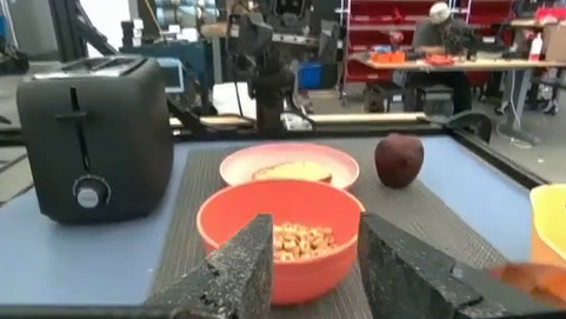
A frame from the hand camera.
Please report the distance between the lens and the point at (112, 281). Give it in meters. 0.358 m, roughly.
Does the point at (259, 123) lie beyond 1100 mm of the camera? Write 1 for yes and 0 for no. 0
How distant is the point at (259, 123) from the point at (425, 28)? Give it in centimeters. They're about 296.6 cm apart.
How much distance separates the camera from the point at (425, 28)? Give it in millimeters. It's about 3225 mm away.
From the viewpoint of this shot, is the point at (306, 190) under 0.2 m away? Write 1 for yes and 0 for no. 0
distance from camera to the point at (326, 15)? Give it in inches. 153.6 in, roughly.
